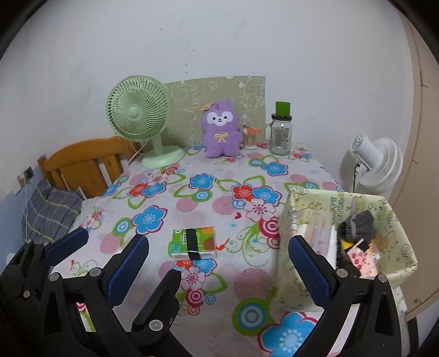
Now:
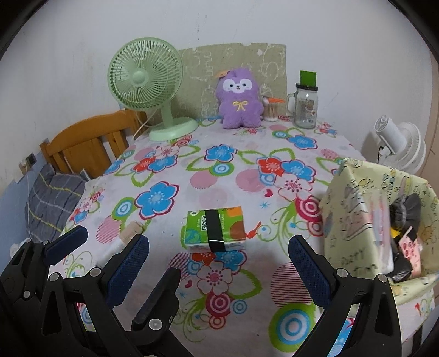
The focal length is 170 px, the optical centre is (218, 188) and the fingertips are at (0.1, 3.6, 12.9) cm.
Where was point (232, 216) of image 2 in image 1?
[205, 233]
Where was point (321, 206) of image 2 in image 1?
[278, 225]
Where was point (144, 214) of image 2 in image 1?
[139, 231]
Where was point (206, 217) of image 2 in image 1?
[186, 234]
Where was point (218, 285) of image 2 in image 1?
[194, 283]
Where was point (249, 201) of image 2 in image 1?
[221, 222]
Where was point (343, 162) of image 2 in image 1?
[290, 191]
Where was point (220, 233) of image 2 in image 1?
[196, 245]
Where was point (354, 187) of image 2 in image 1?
[291, 211]
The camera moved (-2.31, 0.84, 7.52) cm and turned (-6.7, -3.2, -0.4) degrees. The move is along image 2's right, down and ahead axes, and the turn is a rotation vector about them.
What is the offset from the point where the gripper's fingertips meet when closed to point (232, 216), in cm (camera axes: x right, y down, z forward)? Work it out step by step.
In image 1: (205, 233)
Lens distortion: small
Corrected for the turn = (205, 233) rotated by (6.7, 3.2, 0.4) degrees = (214, 212)
Shift in x = 214 - 232 = -18 px
Pixels from centre = 214 - 218 = -4 px
Depth = (focal length · move right - pixels from centre · move ahead) / shift = (170 · (-2.31) - (-4) · 7.52) / (-18) = (-392.7 - (-30.08)) / (-18) = -362.62 / (-18) = 20.1 cm
Right of the camera = (x - centre x) · depth / focal length = (232 - 218) · 20.1 / 170 = 1.7 cm
Down from the camera = (y - centre y) · depth / focal length = (216 - 188) · 20.1 / 170 = 3.3 cm
From the fingertips = (right, down, depth) - fingertips = (1.7, 3.3, 20.1) - (0.1, 3.6, 12.9) = (1.6, -0.3, 7.2) cm
Between the fingers? no
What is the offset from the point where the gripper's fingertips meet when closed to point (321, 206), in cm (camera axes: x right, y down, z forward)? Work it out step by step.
In image 1: (278, 225)
Lens distortion: too large to triangulate
Depth ≈ 20.7 cm
Right of the camera ≈ 14.6 cm
Down from the camera ≈ 2.6 cm
From the fingertips = (right, down, depth) - fingertips = (14.6, 2.6, 20.7) - (0.1, 3.6, 12.9) = (14.5, -1.0, 7.8) cm
Between the fingers? no
